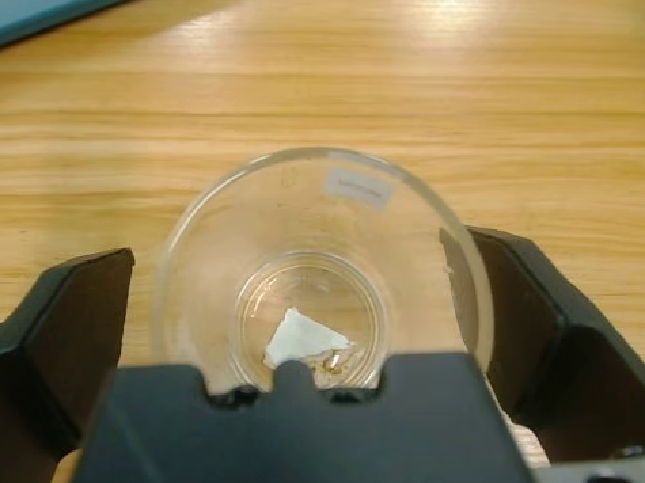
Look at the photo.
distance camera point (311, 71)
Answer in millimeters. 196 millimeters
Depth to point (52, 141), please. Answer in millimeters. 179 millimeters
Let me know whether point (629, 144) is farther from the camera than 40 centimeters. No
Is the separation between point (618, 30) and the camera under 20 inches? Yes
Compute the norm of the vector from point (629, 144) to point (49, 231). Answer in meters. 0.260 meters
